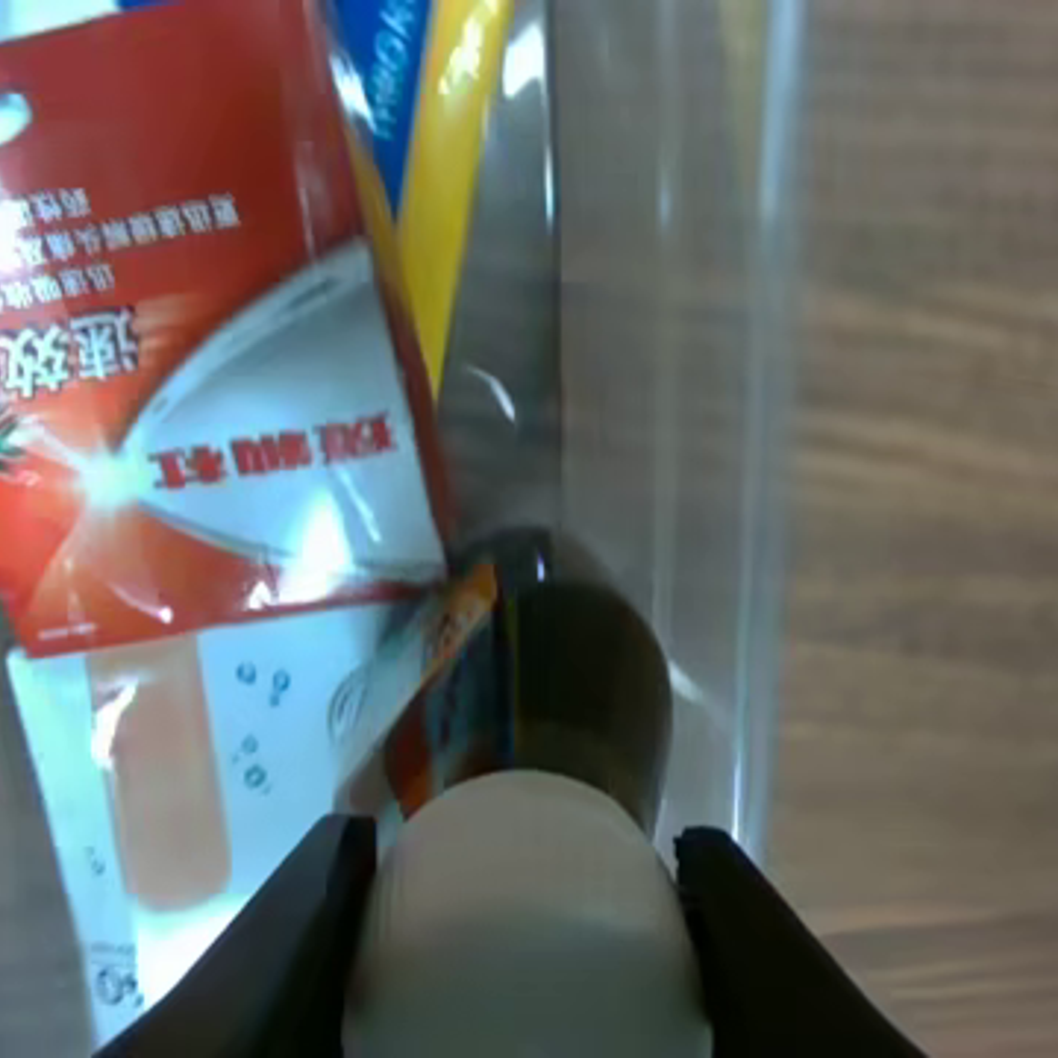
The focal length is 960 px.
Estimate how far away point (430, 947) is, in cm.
7.1
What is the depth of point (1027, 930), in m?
0.27
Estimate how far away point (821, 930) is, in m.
0.26
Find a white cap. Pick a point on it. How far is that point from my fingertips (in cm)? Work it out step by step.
Where the fingertips would meet: pixel (509, 870), depth ~ 9.5 cm
White cap: pixel (524, 950), depth ~ 7.0 cm
Forward = object depth - fingertip depth = 7.0 - 9.5 = -2.5 cm
Right of the fingertips ~ 0.1 cm
Down from the fingertips ~ -0.3 cm
Total distance = sqrt(forward**2 + right**2 + down**2) = sqrt((-2.5)**2 + 0.1**2 + (-0.3)**2) = 2.5 cm
